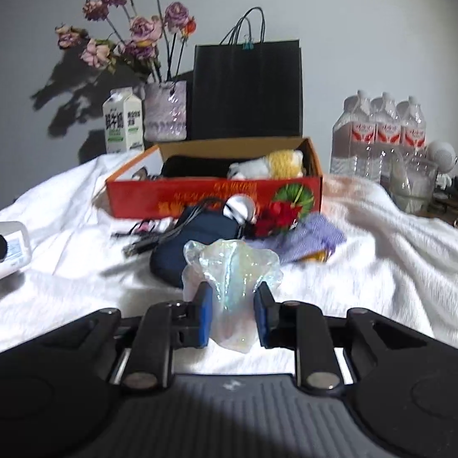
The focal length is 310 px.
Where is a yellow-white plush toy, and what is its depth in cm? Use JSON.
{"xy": [274, 164], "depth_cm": 45.0}
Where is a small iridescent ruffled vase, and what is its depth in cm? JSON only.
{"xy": [231, 282], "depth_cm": 13.3}
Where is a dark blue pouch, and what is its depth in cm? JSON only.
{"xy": [169, 258], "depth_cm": 27.0}
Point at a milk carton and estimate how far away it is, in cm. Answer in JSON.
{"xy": [122, 127], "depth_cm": 68.8}
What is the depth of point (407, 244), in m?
0.302
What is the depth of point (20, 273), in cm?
29.1
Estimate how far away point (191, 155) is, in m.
0.639
